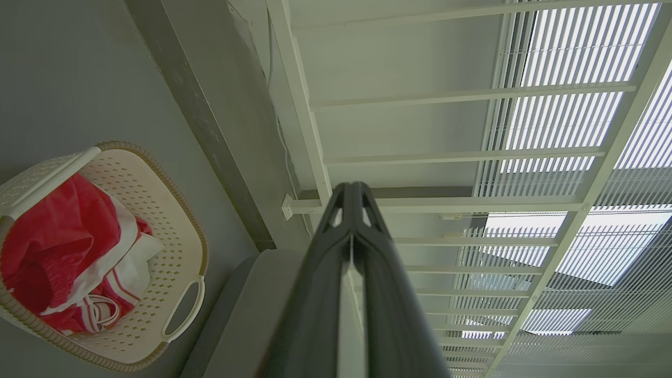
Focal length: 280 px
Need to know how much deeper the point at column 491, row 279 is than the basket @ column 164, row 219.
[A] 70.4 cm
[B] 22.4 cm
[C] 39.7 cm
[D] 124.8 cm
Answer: [A]
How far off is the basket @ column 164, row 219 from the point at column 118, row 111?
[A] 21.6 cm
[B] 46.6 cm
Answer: [A]
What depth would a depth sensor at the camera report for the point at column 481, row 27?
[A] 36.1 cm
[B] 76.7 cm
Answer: [B]
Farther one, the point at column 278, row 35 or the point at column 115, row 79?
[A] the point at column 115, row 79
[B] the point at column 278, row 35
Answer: [B]
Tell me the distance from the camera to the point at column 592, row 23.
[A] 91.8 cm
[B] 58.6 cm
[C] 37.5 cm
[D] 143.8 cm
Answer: [B]
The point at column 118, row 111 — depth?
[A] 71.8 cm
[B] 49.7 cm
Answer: [B]
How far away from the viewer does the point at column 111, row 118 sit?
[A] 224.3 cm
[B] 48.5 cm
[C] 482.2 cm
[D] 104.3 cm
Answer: [B]
